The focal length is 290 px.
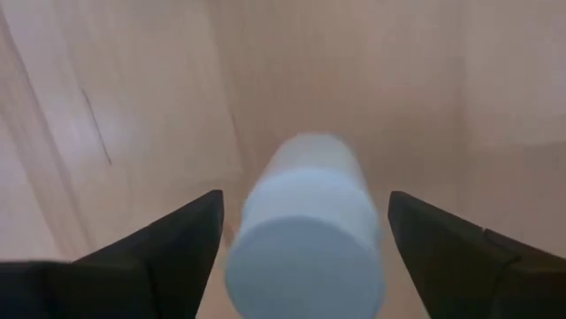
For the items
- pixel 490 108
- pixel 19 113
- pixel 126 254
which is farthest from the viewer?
pixel 19 113

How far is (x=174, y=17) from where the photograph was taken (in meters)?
0.127

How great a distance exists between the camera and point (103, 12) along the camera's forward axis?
131 mm

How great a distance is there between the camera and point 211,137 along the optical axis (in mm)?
140

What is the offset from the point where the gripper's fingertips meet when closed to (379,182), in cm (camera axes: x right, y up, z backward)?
(3.5, 0.8, -2.4)

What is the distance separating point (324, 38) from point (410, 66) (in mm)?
38

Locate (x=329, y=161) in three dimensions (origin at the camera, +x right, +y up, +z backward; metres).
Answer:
(0.016, -0.001, -0.096)

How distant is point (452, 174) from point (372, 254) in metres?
0.087

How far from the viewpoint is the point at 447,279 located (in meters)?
0.078

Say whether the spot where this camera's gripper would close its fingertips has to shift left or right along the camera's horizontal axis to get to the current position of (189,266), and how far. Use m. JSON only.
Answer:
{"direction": "left", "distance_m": 0.036}

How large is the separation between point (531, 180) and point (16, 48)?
251 millimetres

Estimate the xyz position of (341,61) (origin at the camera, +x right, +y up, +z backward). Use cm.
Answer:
(2.5, 4.2, -12.2)

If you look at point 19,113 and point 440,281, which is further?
point 19,113

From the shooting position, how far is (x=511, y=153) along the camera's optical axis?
0.121 metres

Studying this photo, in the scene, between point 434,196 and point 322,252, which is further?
point 434,196

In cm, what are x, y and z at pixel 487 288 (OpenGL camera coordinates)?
(4.7, -2.9, -6.4)

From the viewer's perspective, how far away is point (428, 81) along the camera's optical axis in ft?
0.390

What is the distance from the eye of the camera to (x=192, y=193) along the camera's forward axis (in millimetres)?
150

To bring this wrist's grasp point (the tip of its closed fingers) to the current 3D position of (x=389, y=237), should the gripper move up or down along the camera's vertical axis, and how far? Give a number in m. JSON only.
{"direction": "down", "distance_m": 0.020}

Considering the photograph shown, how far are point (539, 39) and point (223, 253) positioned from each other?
171 mm

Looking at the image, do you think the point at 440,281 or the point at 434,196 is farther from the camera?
the point at 434,196

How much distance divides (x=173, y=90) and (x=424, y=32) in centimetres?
11.3

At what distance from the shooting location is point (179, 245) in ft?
0.235

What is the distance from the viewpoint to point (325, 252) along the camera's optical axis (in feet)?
0.208

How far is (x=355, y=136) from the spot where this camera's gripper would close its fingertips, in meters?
0.042

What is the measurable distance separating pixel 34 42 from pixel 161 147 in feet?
0.263

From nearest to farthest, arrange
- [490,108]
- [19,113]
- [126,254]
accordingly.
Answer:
[126,254], [490,108], [19,113]
